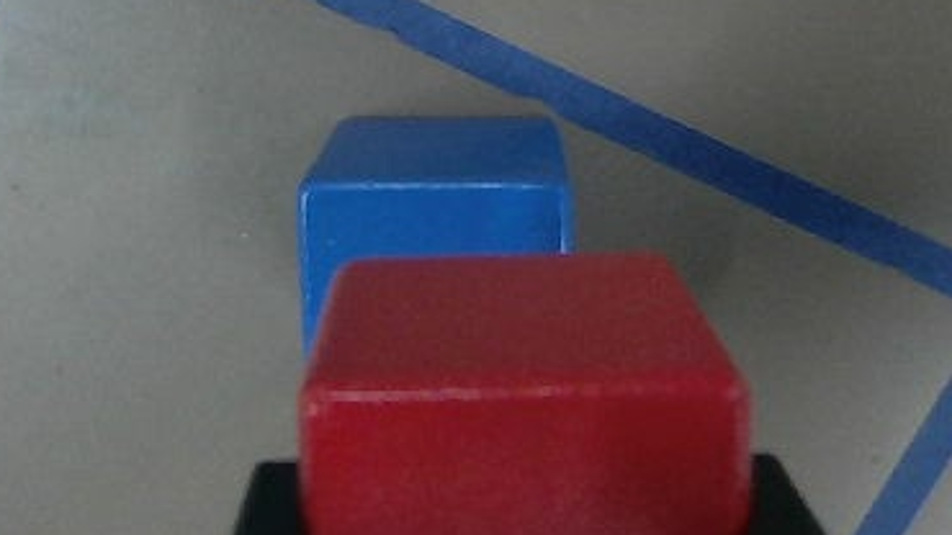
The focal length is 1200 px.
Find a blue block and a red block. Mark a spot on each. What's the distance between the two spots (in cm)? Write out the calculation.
Blue block: at (436, 214), depth ≈ 21.1 cm
Red block: at (523, 456), depth ≈ 13.1 cm
Offset in the image plane ≈ 2.0 cm
Depth offset = 21.1 - 13.1 = 8.0 cm
Total distance = √(offset in the image plane² + depth offset²) = √(2.0² + 8.0²) = 8.2 cm
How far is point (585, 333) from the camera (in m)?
0.146
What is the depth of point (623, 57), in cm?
25.4
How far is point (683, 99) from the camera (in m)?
0.255
